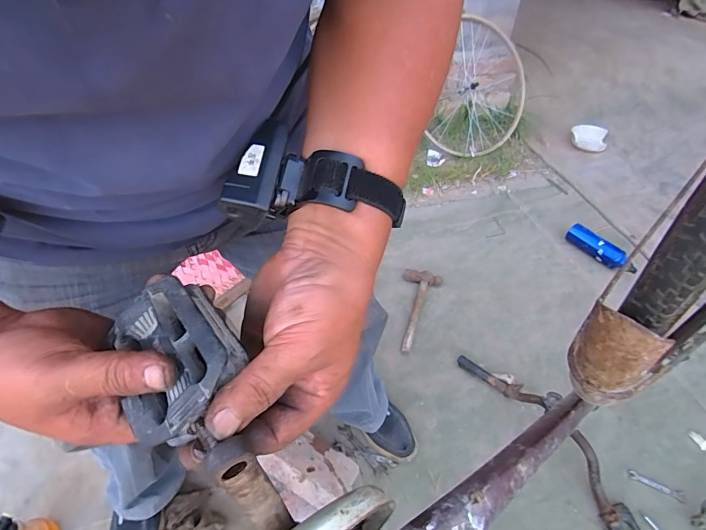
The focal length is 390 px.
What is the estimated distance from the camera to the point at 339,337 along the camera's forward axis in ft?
0.719

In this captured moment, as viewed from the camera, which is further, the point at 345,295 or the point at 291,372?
the point at 345,295

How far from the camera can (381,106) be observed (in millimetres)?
249

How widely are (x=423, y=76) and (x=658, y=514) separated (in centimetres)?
99.7

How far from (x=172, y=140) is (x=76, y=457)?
104.9cm

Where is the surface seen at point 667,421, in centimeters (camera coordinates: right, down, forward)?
(74.0, 36.8, 89.0)

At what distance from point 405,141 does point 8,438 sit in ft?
3.883

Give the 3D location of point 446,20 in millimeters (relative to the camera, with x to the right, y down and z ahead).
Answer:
(60, -156, 256)

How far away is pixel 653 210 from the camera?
139.2 cm

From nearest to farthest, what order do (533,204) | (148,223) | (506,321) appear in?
(148,223) < (506,321) < (533,204)

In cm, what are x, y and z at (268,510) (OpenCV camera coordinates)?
(-5.5, 15.9, 25.0)

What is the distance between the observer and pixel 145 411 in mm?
216

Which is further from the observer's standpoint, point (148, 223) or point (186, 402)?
point (148, 223)

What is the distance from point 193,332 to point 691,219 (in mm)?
300

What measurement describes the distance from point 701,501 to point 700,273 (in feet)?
2.808

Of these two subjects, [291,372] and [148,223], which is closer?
[291,372]

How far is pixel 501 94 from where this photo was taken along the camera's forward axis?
1983 mm

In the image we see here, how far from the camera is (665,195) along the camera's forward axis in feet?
4.706

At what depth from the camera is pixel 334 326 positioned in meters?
0.217

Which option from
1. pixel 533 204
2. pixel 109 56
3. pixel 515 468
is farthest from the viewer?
pixel 533 204

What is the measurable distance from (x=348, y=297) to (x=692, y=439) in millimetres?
1065

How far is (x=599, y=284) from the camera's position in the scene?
1.193 m

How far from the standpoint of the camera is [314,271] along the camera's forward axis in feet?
0.762
